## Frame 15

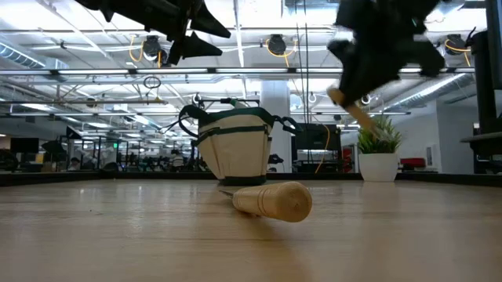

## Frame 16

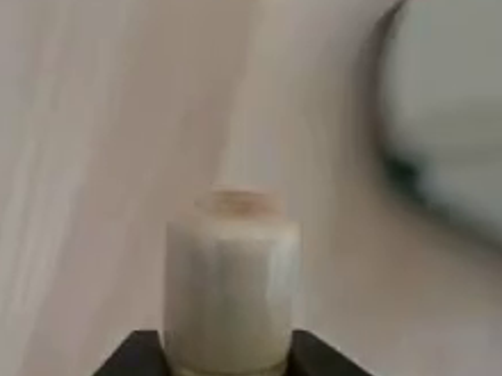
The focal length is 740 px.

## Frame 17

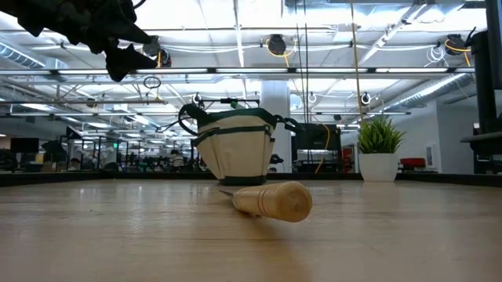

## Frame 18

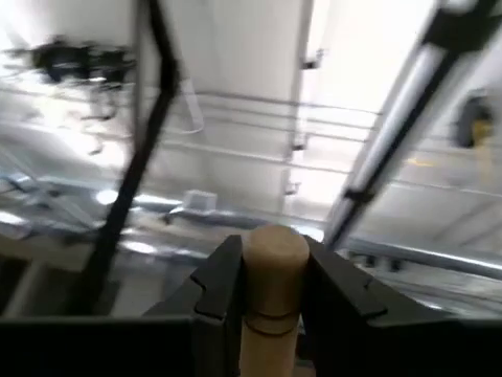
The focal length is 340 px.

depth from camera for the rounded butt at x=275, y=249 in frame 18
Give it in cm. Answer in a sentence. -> The distance between the lens and the rounded butt at x=275, y=249 in frame 18 is 8.4 cm.
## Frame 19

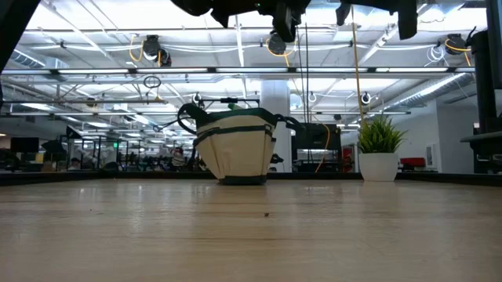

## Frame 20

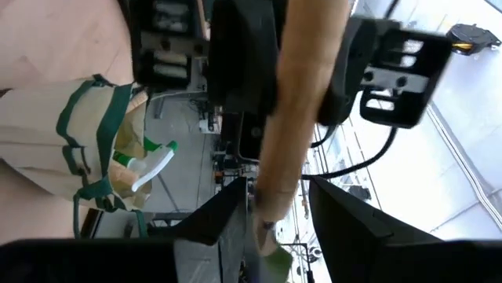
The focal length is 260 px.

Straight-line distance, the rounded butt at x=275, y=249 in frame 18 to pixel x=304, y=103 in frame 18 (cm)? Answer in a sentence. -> The rounded butt at x=275, y=249 in frame 18 and pixel x=304, y=103 in frame 18 sit about 208.3 cm from each other.
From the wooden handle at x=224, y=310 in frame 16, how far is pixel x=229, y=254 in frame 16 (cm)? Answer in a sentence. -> Taking depth into account, the wooden handle at x=224, y=310 in frame 16 and pixel x=229, y=254 in frame 16 are 0.7 cm apart.
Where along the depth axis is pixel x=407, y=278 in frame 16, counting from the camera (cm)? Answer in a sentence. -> The picture puts pixel x=407, y=278 in frame 16 at a depth of 30.3 cm.
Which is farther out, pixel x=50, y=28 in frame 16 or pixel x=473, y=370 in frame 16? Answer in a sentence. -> Given pixel x=50, y=28 in frame 16 and pixel x=473, y=370 in frame 16, the farther one from the lens is pixel x=473, y=370 in frame 16.
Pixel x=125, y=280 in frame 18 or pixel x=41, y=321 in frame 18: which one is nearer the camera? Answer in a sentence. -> Checking pixel x=125, y=280 in frame 18 against pixel x=41, y=321 in frame 18, the one with less depth is pixel x=41, y=321 in frame 18.
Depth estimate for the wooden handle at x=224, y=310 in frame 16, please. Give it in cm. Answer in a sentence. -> The distance from the camera to the wooden handle at x=224, y=310 in frame 16 is 9.1 cm.
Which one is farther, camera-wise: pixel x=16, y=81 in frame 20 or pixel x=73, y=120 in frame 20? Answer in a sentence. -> Of the pair pixel x=16, y=81 in frame 20 and pixel x=73, y=120 in frame 20, the one farther out is pixel x=16, y=81 in frame 20.
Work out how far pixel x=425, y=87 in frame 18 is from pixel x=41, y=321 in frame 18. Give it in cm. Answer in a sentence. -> Between pixel x=425, y=87 in frame 18 and pixel x=41, y=321 in frame 18, the distance is 127.2 cm.
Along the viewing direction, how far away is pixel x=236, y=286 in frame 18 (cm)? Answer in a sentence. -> Measured from the camera, pixel x=236, y=286 in frame 18 is 7.1 cm away.
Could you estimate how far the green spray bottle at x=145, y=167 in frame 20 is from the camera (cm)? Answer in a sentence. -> The picture puts the green spray bottle at x=145, y=167 in frame 20 at a depth of 37.0 cm.
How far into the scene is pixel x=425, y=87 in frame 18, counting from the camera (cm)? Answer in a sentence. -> From where the picture was taken, pixel x=425, y=87 in frame 18 is about 111.1 cm away.
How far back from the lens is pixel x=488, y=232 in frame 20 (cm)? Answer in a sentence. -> The picture puts pixel x=488, y=232 in frame 20 at a depth of 234.0 cm.
